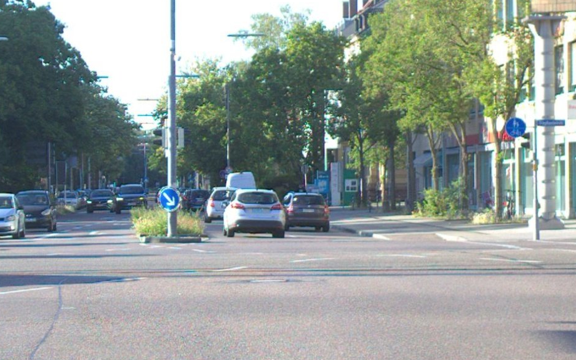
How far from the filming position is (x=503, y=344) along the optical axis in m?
17.0

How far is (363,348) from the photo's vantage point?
54.4ft

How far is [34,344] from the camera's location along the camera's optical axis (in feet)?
57.1

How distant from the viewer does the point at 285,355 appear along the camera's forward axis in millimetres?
16133

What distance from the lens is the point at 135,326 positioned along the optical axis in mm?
19026

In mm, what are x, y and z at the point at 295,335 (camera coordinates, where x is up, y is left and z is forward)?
(-1305, -66, 17783)

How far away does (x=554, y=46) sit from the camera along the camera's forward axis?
251ft

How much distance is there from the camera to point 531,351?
53.7 feet

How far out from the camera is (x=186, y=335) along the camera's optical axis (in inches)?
705

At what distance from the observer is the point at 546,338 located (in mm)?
17574
